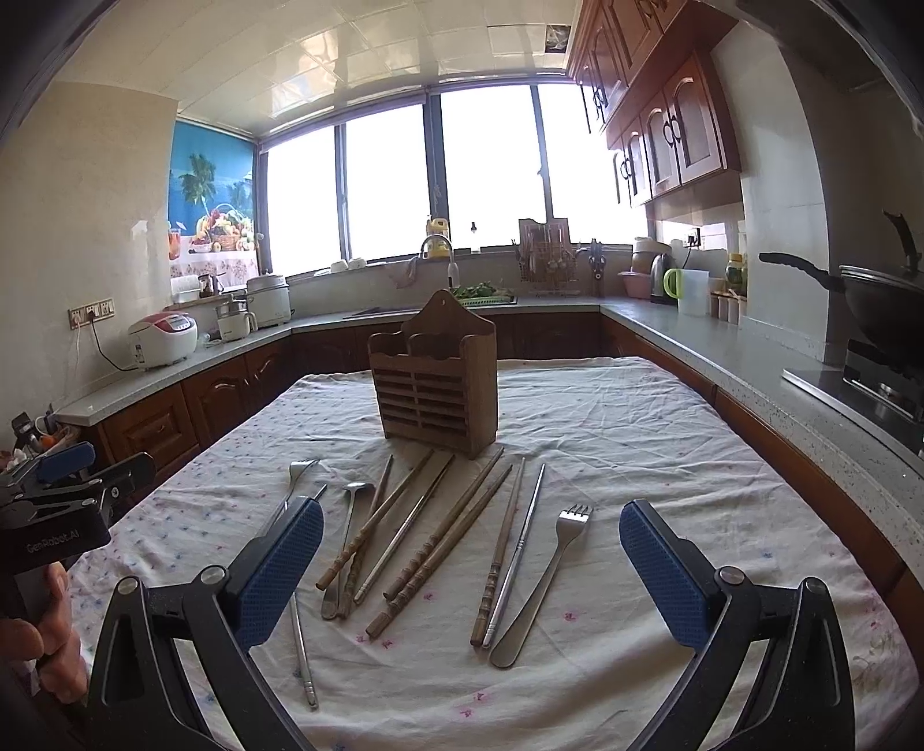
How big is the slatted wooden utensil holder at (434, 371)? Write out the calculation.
True span ~ 18.5 cm
Edges: (430, 298), (434, 444)
Span in the image = sqrt((434 - 430)**2 + (444 - 298)**2) = 146 px
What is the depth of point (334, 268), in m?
2.032
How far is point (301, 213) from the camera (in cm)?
207.6
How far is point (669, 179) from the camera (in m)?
0.981
